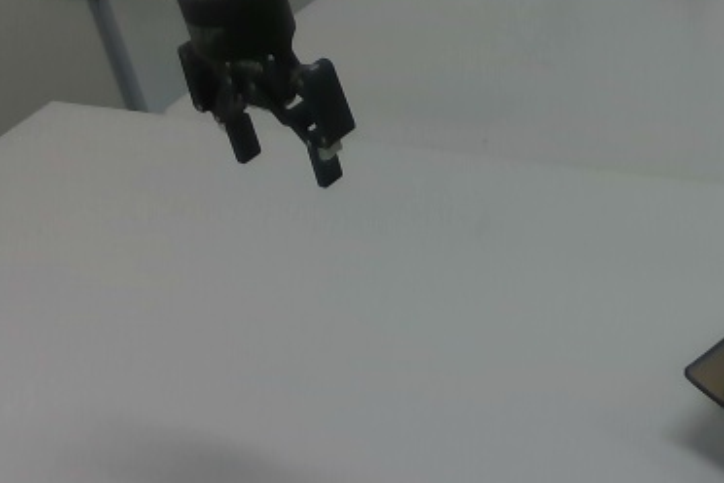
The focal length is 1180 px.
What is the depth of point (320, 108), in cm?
85.1
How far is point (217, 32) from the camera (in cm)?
83.0
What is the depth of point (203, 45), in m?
0.84
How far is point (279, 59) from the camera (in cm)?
85.4
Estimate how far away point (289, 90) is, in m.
0.88
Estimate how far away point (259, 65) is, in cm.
86.2
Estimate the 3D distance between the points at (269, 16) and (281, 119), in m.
0.08
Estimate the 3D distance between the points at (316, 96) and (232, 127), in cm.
12.4
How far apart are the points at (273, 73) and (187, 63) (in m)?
0.10
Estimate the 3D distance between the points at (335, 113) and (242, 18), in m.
0.10
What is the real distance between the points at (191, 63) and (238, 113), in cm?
5.5
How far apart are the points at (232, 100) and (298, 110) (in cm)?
6.5
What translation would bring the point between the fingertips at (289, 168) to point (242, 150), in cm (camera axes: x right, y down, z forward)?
-4.0, -1.5, 1.3
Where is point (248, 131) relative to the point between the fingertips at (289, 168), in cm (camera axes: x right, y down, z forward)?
-3.6, -3.0, 1.4
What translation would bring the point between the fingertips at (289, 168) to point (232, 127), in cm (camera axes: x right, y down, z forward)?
-4.5, -3.2, 0.0
